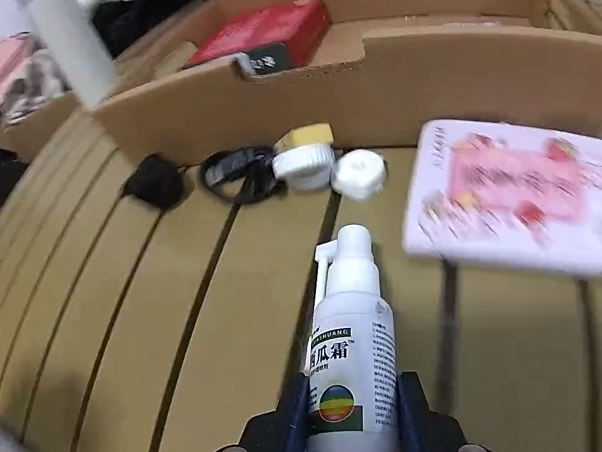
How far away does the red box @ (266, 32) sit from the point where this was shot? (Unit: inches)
around 10.0 inches
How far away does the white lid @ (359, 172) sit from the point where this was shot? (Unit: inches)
around 7.2 inches
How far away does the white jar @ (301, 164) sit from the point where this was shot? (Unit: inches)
around 6.9 inches
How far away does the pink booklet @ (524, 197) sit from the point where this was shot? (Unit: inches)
around 5.7 inches
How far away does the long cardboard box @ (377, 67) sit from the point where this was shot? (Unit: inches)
around 6.3 inches
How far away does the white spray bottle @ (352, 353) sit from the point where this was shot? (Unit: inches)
around 4.1 inches
